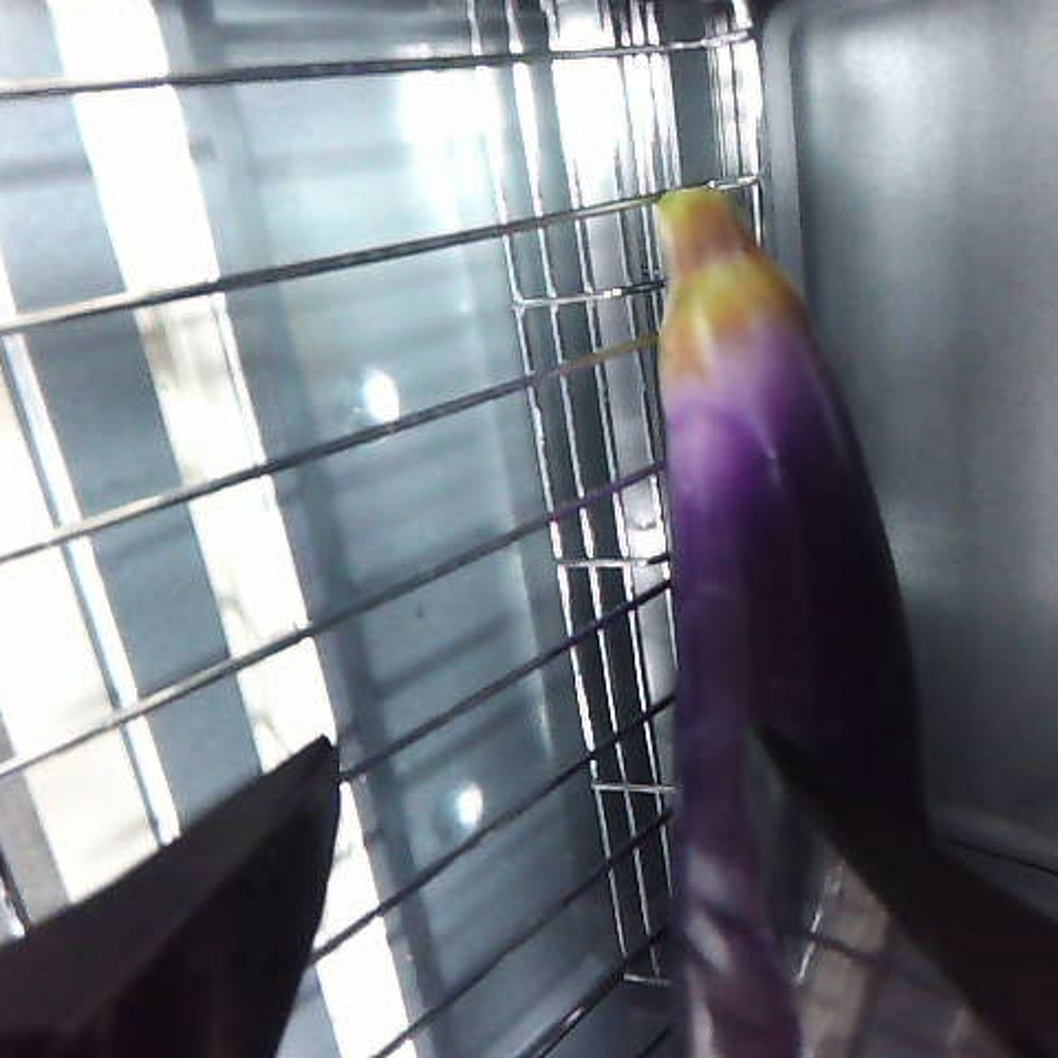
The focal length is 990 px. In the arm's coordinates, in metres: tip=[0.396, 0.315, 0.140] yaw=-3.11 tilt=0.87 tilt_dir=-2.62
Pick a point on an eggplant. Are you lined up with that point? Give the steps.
Eggplant: pixel (781, 662)
Spot straight below the gripper: (149, 668)
Offset right in the image ≈ 0.016 m
Offset up in the image ≈ 0.013 m
Image right, in the arm's axes = (cos(yaw), sin(yaw)) = (cos(-3.11), sin(-3.11)) = (-1.000, -0.032)
Image up, in the arm's axes = (-sin(yaw), cos(yaw)) = (0.032, -1.000)
Move = offset right × image right + offset up × image up = 0.016 × (-1.000, -0.032) + 0.013 × (0.032, -1.000) = (-0.016, -0.014) m
Goal = tip + move = (0.396, 0.315) + (-0.016, -0.014) = (0.380, 0.301) m
Length of the move = √((-0.016)² + (-0.014)²) = 0.021 m
Lined up (within 0.02 m)? 0.021 ≥ 0.02, so no
